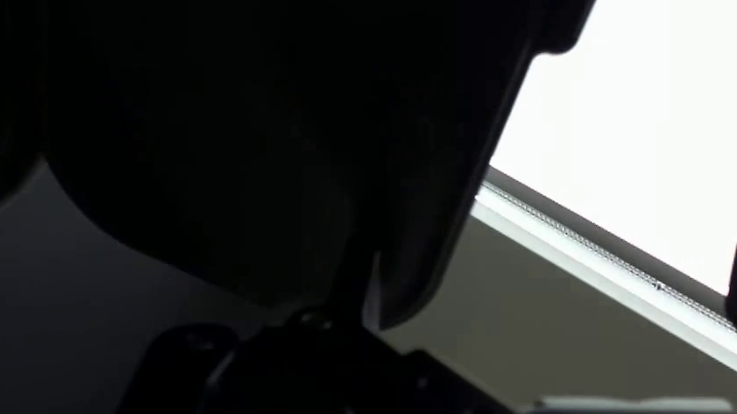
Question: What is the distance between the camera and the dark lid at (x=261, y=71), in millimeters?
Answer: Approximately 145 mm.

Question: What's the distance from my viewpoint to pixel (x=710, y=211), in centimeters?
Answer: Approximately 62.7 cm.

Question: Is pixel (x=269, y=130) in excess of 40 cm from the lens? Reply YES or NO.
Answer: NO.

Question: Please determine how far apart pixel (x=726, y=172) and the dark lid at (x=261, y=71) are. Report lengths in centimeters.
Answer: Approximately 59.7 cm.

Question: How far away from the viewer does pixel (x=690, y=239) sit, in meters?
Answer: Approximately 0.645 m.

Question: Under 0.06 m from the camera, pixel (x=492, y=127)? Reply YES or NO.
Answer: NO.

